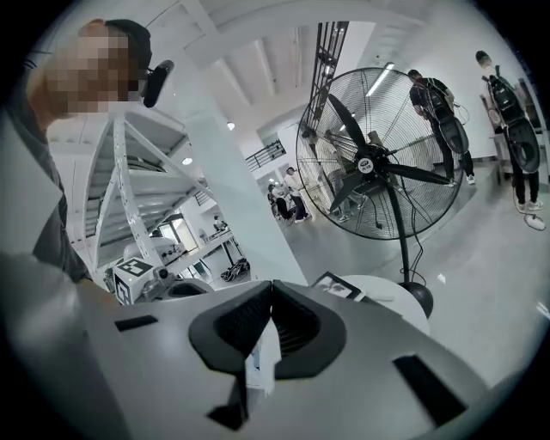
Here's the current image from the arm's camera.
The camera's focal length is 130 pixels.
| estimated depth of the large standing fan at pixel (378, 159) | 0.429 metres |
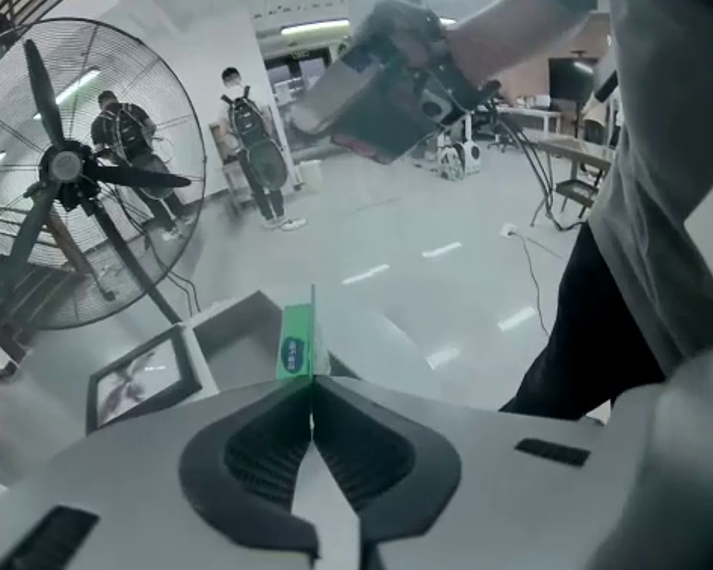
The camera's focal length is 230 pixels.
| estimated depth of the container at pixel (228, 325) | 0.312 metres |
